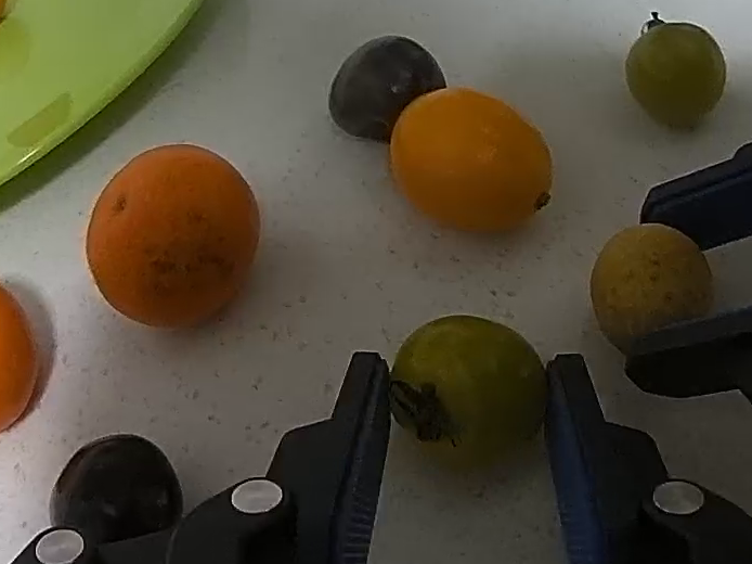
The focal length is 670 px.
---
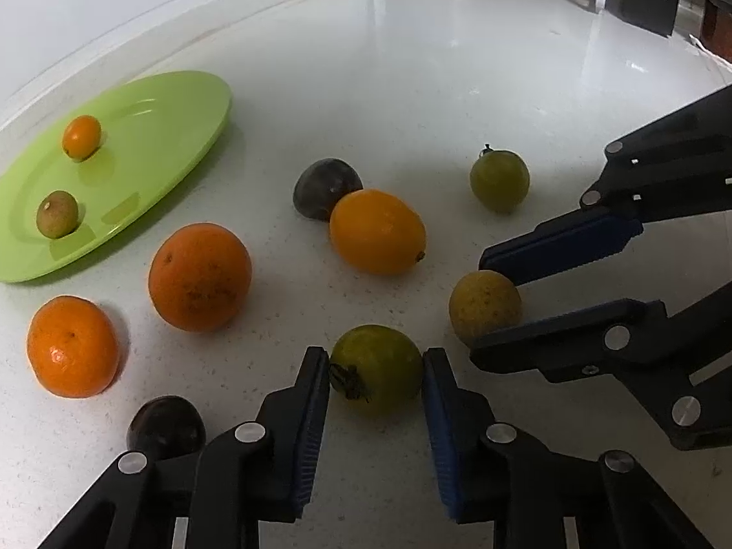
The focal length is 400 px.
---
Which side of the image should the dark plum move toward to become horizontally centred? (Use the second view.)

right

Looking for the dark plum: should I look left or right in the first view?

left

